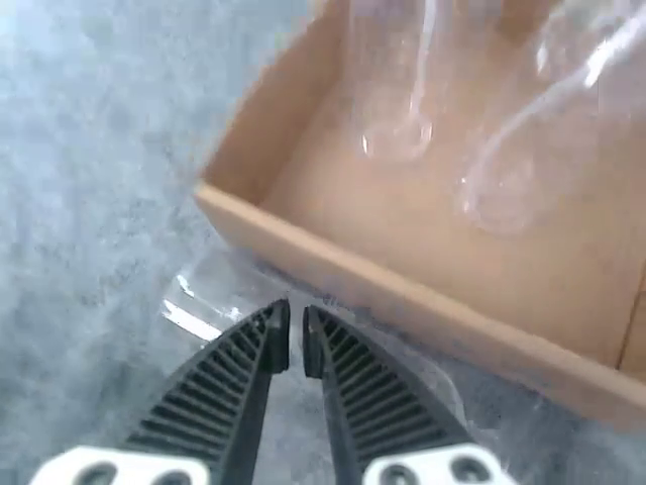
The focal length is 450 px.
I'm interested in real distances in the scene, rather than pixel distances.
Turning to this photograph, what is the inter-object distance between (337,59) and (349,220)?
75mm

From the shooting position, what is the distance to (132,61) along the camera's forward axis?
0.24 m

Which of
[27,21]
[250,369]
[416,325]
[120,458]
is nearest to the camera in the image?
[120,458]

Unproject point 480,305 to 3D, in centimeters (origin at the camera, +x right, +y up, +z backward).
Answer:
(6.2, -2.6, -19.0)

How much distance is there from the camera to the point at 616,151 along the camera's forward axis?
0.728 feet

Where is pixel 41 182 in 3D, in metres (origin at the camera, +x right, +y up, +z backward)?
(-0.134, 0.028, -0.210)

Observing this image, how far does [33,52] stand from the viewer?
243mm

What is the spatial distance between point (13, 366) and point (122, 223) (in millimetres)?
69

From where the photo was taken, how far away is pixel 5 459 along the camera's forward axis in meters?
0.16

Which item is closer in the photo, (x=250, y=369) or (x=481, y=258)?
(x=250, y=369)

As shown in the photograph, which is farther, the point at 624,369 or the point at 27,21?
the point at 27,21

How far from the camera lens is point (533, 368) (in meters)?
0.14

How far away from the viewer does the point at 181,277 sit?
193 mm

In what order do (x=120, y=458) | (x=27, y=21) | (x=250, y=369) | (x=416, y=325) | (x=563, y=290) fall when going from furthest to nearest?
(x=27, y=21), (x=563, y=290), (x=416, y=325), (x=250, y=369), (x=120, y=458)

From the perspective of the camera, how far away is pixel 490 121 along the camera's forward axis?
227 millimetres

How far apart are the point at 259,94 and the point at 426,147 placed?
90 millimetres

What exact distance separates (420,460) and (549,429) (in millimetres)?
123

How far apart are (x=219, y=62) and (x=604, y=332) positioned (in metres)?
0.22

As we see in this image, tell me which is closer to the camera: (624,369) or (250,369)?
(250,369)

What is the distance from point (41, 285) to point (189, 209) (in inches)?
2.64

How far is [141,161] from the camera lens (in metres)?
0.22

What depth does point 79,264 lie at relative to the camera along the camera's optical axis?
0.638ft

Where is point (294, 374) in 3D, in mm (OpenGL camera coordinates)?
(-15, -51, -178)
